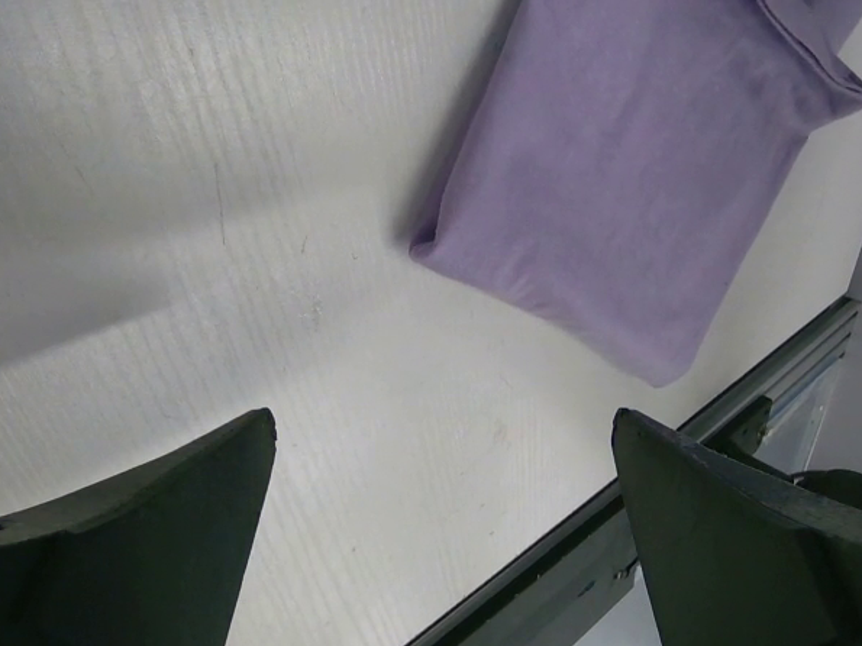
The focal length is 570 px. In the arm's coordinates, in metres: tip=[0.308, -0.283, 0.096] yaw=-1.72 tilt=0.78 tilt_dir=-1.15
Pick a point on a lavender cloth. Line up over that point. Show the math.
Lavender cloth: pixel (639, 131)
Spot straight below the gripper: (293, 322)
Offset right in the image ≈ 0.174 m
Offset up in the image ≈ 0.054 m
Image right, in the arm's axes = (cos(yaw), sin(yaw)) = (cos(-1.72), sin(-1.72)) = (-0.149, -0.989)
Image up, in the arm's axes = (-sin(yaw), cos(yaw)) = (0.989, -0.149)
Move = offset right × image right + offset up × image up = 0.174 × (-0.149, -0.989) + 0.054 × (0.989, -0.149) = (0.027, -0.180) m
Goal = tip + move = (0.308, -0.283) + (0.027, -0.180) = (0.335, -0.463) m
Length of the move = √(0.027² + (-0.180)²) = 0.182 m
Lined up to begin with (within 0.02 m)? 0.182 ≥ 0.02, so no
